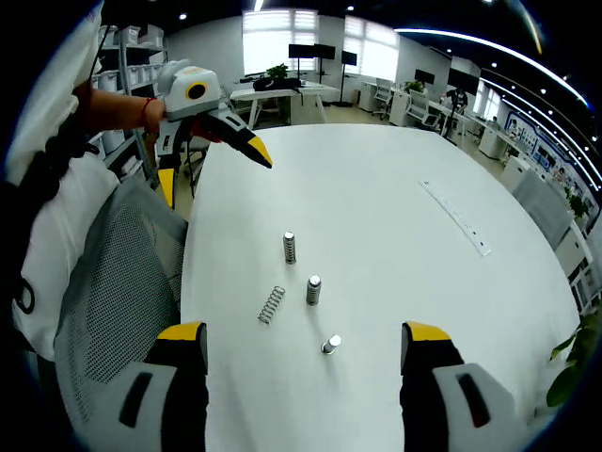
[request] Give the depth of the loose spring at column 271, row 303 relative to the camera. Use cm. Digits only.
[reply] 25.7
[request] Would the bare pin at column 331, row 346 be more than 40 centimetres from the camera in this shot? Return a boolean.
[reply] False
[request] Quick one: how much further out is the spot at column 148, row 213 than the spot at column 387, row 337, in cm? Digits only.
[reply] 6.0
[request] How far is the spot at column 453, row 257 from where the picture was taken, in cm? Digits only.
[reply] 30.7
